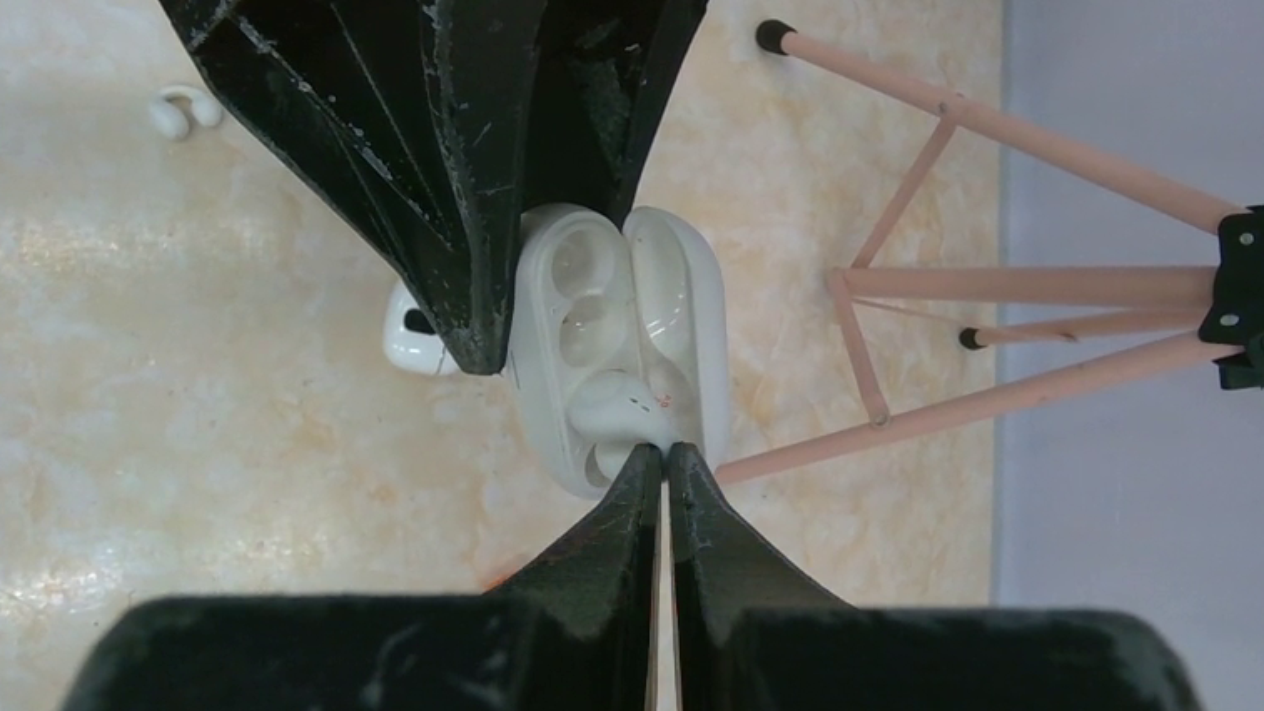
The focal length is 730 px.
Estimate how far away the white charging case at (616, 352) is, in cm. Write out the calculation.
Actual size: about 4.4 cm
Endpoints: (510, 352), (725, 352)
Apparent size = 725 - 510 = 215 px
Distance = focal length * actual size / apparent size = 730 * 4.4 / 215 = 14.9 cm
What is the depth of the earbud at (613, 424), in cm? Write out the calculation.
Actual size: about 1.6 cm
Endpoints: (589, 441), (653, 397)
Apparent size = sqrt((653 - 589)^2 + (441 - 397)^2) = 78 px
Distance = focal length * actual size / apparent size = 730 * 1.6 / 78 = 15.0 cm
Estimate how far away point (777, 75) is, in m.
0.486
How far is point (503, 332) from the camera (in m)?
0.147
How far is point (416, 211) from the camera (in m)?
0.134
